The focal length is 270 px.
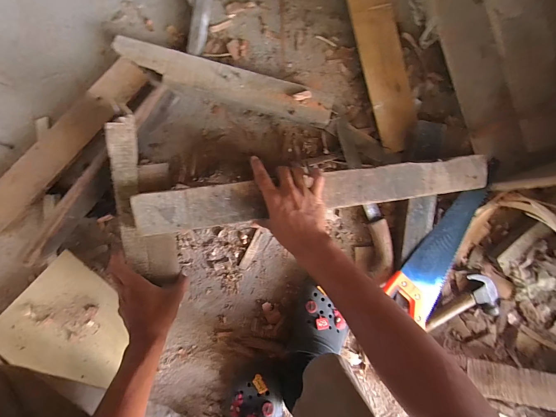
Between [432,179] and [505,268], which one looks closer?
[432,179]

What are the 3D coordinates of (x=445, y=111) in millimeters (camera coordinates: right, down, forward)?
(353, -204, 576)

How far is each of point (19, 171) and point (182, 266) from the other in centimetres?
30.9

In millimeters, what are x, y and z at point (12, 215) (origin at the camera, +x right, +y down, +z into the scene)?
(-445, 11, 459)

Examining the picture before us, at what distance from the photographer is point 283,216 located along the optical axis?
1.257 ft

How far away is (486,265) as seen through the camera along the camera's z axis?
0.595 m

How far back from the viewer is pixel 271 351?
540 millimetres

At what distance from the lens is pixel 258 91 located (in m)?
0.506

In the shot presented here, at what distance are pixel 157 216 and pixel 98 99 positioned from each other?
9.84 inches

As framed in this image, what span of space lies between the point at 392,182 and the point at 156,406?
1.770 feet

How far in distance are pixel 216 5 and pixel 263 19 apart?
94 mm

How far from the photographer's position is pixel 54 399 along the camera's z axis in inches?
13.35

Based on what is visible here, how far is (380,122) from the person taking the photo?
21.98 inches

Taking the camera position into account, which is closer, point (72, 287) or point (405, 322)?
point (405, 322)

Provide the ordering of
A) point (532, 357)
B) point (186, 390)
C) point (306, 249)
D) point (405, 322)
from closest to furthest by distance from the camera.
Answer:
point (405, 322) < point (306, 249) < point (186, 390) < point (532, 357)

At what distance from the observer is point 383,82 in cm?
55.3

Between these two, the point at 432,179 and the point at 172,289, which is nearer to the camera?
the point at 172,289

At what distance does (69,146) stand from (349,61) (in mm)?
547

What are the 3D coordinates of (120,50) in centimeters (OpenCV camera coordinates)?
(-27.6, -27.7, 47.9)

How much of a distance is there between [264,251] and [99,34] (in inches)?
20.02

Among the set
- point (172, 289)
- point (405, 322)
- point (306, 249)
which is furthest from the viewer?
point (172, 289)

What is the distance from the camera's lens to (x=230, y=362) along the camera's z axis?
0.545 meters

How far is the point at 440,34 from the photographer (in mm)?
559
